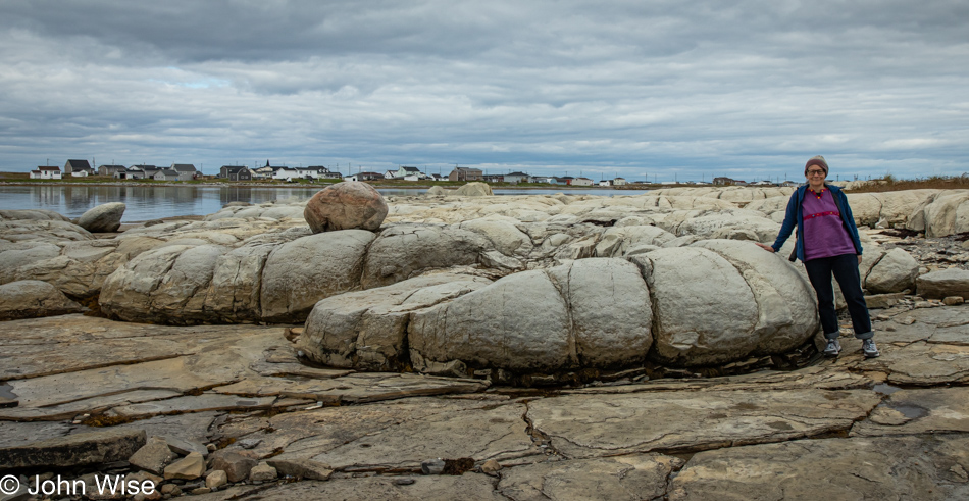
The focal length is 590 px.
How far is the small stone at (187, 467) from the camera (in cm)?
412.5
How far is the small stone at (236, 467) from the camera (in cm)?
414.1
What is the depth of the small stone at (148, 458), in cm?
421.1
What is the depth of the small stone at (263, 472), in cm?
407.8
